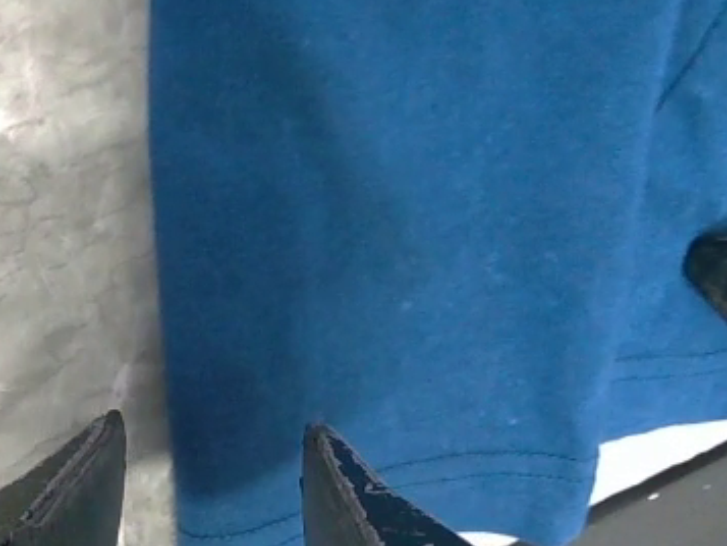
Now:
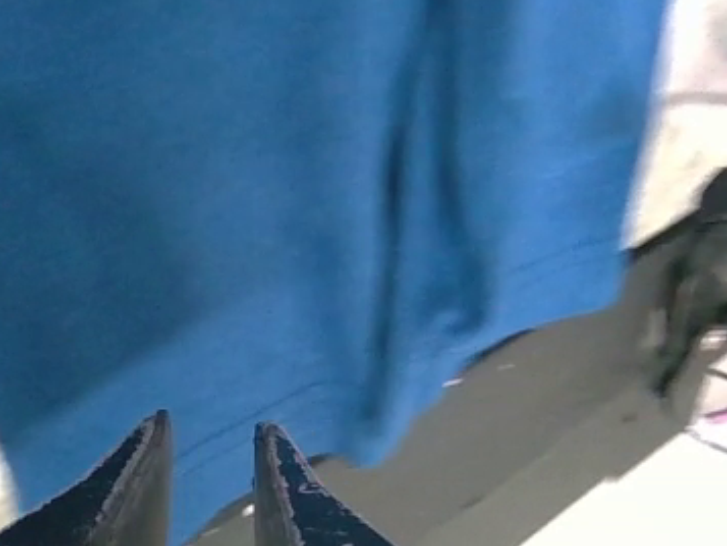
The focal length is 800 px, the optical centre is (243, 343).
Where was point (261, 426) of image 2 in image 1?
moved
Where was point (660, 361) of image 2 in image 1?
out of view
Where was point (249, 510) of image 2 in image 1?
on the gripper
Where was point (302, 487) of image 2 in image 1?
on the gripper
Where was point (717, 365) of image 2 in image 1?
out of view
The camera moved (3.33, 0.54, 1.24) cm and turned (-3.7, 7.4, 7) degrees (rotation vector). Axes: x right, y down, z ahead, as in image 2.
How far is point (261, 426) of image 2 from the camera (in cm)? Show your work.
In image 1: it moved, so can't triangulate
Depth ≈ 14.8 cm
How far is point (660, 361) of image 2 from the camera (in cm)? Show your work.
In image 1: out of view, so can't triangulate
Depth ≈ 33.9 cm
